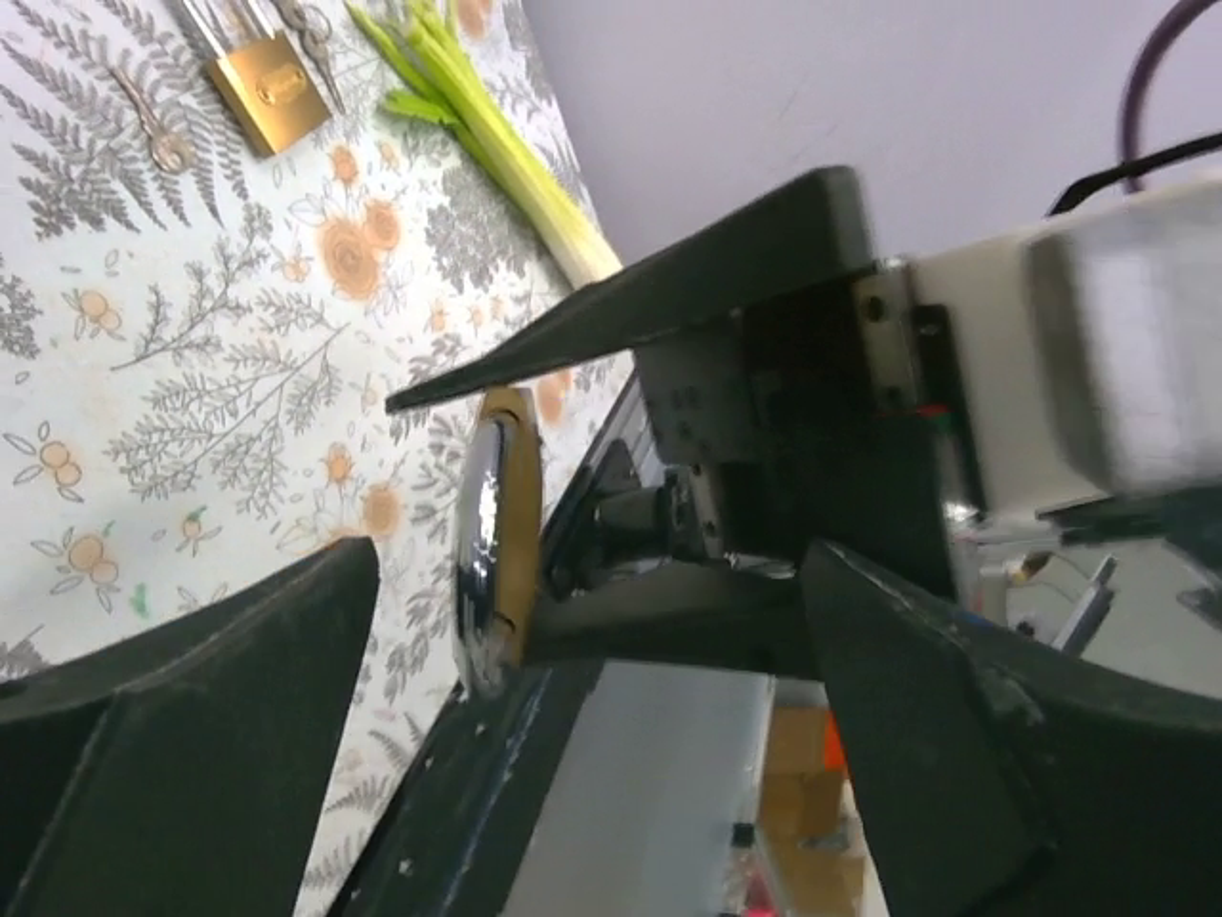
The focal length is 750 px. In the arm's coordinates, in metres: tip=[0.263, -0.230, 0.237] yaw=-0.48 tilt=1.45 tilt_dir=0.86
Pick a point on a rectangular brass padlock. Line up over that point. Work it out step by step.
Rectangular brass padlock: at (260, 77)
Spot straight below the gripper: (589, 555)
Offset right in the image ≈ 0.017 m (as if seen from straight overhead; perspective puts the point's pixel left of the landing spot)
Offset up in the image ≈ 0.271 m
Image right, in the arm's axes = (cos(yaw), sin(yaw)) = (cos(-0.48), sin(-0.48)) = (0.887, -0.462)
Image up, in the arm's axes = (-sin(yaw), cos(yaw)) = (0.462, 0.887)
Move = offset right × image right + offset up × image up = 0.017 × (0.887, -0.462) + 0.271 × (0.462, 0.887) = (0.140, 0.233) m
Target = tip + move = (0.263, -0.230) + (0.140, 0.233) = (0.403, 0.003) m
Distance to move = √(0.140² + 0.233²) = 0.272 m
Lined up before moving (within 0.02 m)? 0.272 ≥ 0.02, so no
